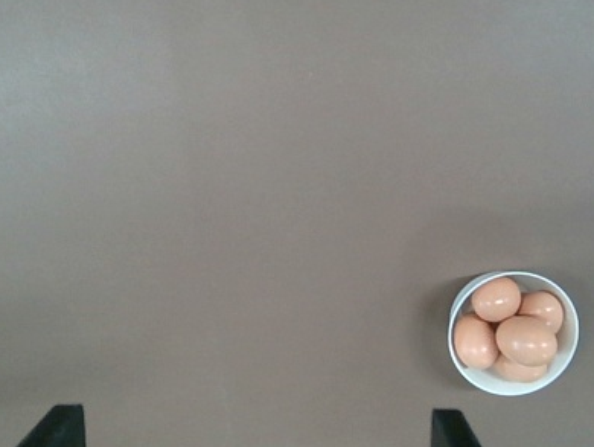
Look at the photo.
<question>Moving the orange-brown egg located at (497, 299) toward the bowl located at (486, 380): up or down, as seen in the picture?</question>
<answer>Down</answer>
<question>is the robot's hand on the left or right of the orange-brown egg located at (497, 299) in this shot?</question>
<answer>Left</answer>
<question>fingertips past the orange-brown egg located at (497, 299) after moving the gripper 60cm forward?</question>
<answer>Yes</answer>
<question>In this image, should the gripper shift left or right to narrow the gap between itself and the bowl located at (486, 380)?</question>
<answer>Right</answer>
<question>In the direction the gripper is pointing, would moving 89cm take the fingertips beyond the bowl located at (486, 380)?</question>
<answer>Yes</answer>
